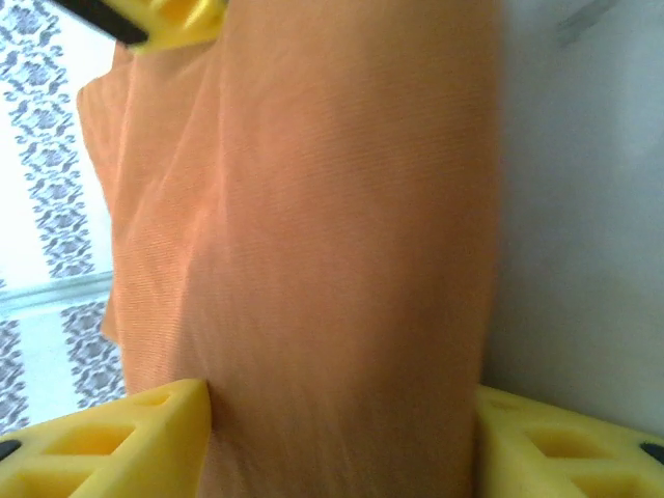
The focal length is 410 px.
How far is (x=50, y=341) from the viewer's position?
2.219 feet

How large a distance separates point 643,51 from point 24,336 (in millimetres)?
835

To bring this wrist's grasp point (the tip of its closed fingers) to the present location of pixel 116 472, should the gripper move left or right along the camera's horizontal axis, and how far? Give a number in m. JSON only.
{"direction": "left", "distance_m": 0.030}

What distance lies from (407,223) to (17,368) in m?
0.772

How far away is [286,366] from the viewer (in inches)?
3.44

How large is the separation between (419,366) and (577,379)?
32 millimetres

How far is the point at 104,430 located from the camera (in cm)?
7.2

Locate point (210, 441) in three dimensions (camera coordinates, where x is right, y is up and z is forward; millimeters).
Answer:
(-28, -46, 98)

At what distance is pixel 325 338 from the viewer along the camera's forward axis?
8.2 cm

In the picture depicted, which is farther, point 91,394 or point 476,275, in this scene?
point 91,394

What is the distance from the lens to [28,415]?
59.6 centimetres

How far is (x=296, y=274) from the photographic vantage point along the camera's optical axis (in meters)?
0.086

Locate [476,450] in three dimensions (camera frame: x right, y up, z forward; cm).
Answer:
(2.8, -3.7, 7.5)

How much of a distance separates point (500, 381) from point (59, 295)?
2.687 ft

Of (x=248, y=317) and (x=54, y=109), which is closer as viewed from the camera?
(x=248, y=317)

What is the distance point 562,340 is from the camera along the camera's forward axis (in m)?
0.080

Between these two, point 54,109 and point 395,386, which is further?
point 54,109

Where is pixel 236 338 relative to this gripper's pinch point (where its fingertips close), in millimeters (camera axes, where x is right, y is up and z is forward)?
(-21, 14, 0)

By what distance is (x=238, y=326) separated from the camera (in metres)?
0.094

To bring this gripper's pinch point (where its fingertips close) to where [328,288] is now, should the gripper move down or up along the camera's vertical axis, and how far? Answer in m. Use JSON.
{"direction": "up", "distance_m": 0.027}

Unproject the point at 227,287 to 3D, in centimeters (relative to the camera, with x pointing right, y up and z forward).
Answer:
(-2.3, -0.8, 9.6)

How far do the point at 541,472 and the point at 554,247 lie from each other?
4.1 cm

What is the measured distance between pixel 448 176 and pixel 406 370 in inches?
1.41

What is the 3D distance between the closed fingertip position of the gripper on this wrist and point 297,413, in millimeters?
10

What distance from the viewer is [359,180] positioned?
7.7 cm
